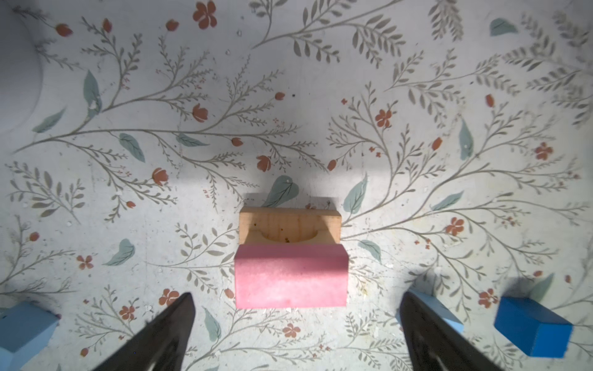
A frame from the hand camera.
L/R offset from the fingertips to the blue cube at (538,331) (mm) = right: 190
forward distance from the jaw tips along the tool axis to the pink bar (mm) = 18
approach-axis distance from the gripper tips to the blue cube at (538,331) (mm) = 34
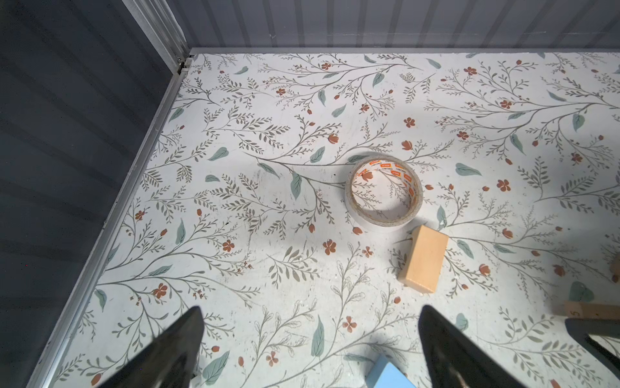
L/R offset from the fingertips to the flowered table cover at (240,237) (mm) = left: 88
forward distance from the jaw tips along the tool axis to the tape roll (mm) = 193
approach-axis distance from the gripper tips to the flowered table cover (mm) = 167
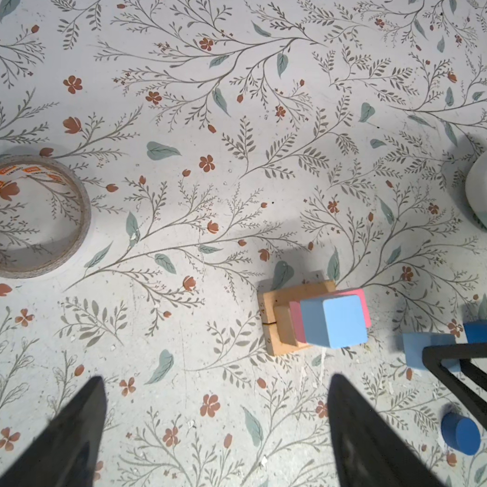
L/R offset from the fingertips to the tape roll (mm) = left: 155
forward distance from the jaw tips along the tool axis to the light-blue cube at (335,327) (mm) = 91
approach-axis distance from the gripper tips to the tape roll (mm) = 175
